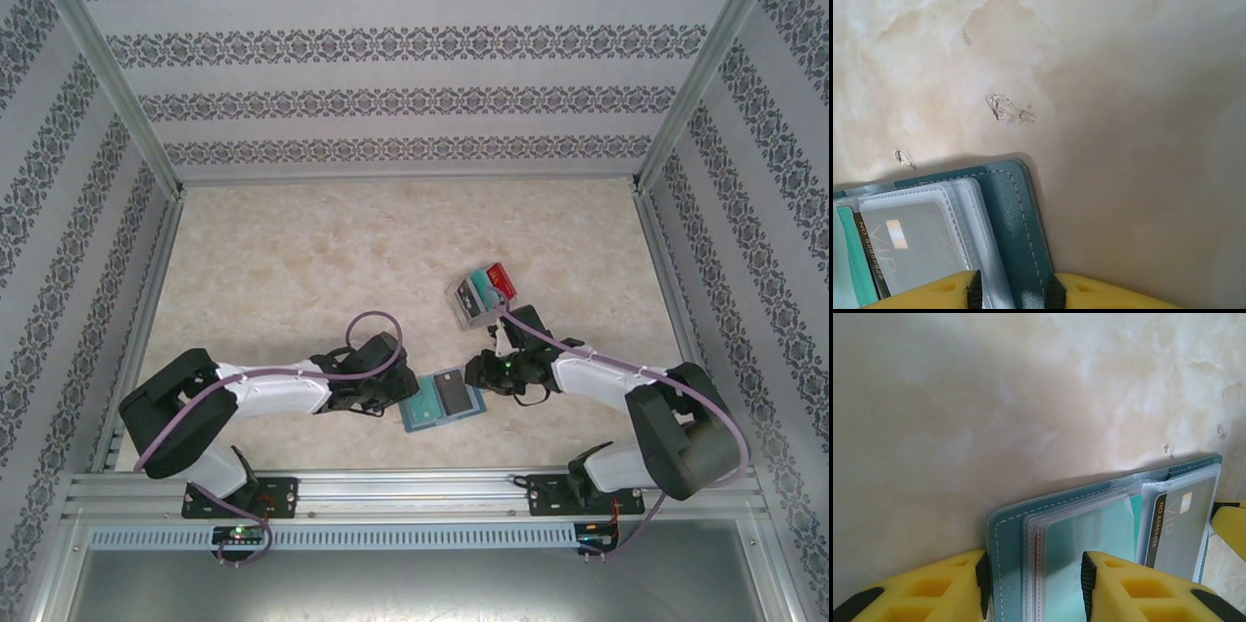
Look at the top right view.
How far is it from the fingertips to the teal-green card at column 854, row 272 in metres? roughly 0.086 m
